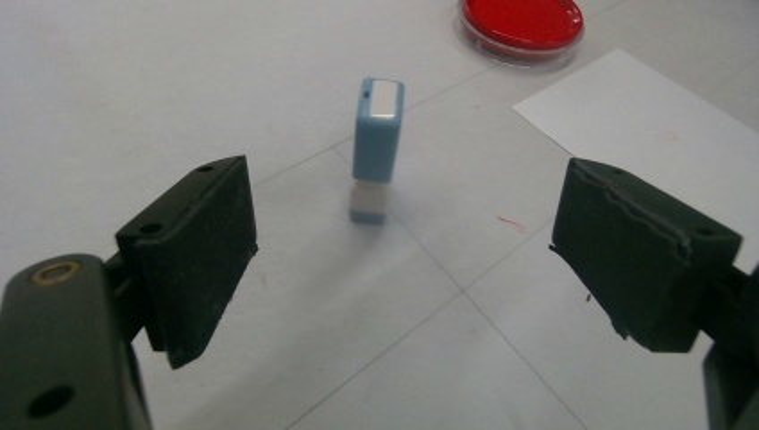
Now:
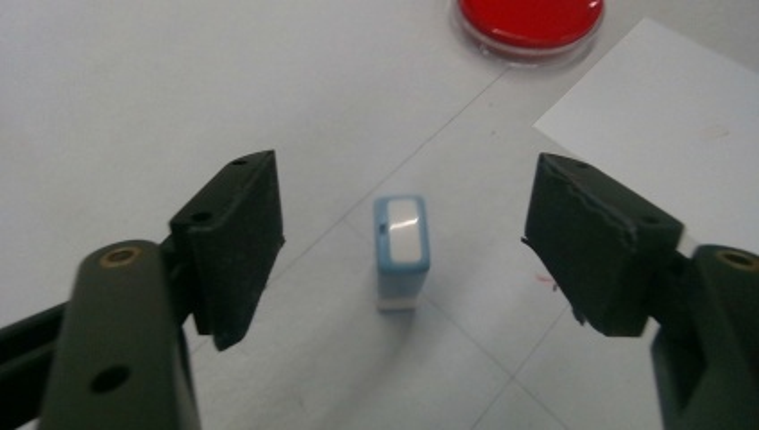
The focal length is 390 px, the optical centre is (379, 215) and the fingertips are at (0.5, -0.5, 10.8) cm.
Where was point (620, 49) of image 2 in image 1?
[596, 65]
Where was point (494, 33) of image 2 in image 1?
[492, 33]
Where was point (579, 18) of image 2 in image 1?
[563, 30]
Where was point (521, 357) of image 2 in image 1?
[474, 276]
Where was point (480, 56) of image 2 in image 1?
[475, 51]
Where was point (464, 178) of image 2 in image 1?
[445, 134]
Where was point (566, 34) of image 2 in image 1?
[551, 41]
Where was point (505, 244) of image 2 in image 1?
[474, 189]
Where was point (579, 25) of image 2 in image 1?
[563, 36]
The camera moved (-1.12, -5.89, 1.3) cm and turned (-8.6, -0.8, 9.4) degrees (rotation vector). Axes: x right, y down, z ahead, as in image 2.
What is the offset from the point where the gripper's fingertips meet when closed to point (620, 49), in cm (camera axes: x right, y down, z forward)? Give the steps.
Match in image 1: (596, 65)
Lens distortion: small
Without the rotation = (596, 65) rotated by (8.6, 0.8, -9.4) degrees = (586, -47)
Shift in y = -47 - 49 = -96 px
Pixels from centre = -47 - 215 = -262 px
Depth = (focal length × move down - pixels from centre × move ahead) / shift = (390 × (-5.89) - (-262) × 1.3) / (-96) = (-2297.1 - (-340.6)) / (-96) = -1956.5 / (-96) = 20.4 cm
Right of the camera = (x - centre x) × depth / focal length = (620 - 379) × 20.4 / 390 = 12.6 cm
Down from the camera = (y - centre y) × depth / focal length = (49 - 215) × 20.4 / 390 = -8.7 cm
From the fingertips = (right, down, depth) - fingertips = (12.6, -8.7, 20.4) - (0.5, -0.5, 10.8) = (12.1, -8.2, 9.6) cm
Is that point where the fingertips would close? no
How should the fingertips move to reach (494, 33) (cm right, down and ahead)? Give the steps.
Match in image 1: (492, 33)
Lens distortion: small
Without the rotation = (492, 33) rotated by (8.6, 0.8, -9.4) degrees = (469, -64)
Shift in y = -64 - 33 = -97 px
Pixels from centre = -64 - 215 = -279 px
Depth = (focal length × move down - pixels from centre × move ahead) / shift = (390 × (-5.89) - (-279) × 1.3) / (-97) = (-2297.1 - (-362.7)) / (-97) = -1934.4 / (-97) = 19.9 cm
Right of the camera = (x - centre x) × depth / focal length = (494 - 379) × 19.9 / 390 = 5.9 cm
Down from the camera = (y - centre y) × depth / focal length = (33 - 215) × 19.9 / 390 = -9.3 cm
From the fingertips = (right, down, depth) - fingertips = (5.9, -9.3, 19.9) - (0.5, -0.5, 10.8) = (5.4, -8.8, 9.1) cm
Is that point where the fingertips would close? no
